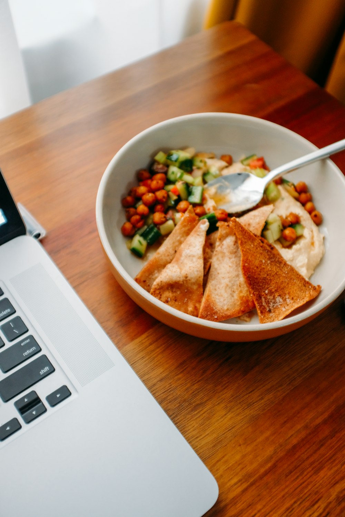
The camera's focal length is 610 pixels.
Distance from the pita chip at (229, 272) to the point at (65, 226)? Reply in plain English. Roughly 132 mm.
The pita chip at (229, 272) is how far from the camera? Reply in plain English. It's 432 mm away.
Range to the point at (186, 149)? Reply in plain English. Maybe 503 mm.
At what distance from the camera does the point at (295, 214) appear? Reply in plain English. Depth: 474 mm.
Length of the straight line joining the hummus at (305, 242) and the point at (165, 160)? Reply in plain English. Just about 131 mm.
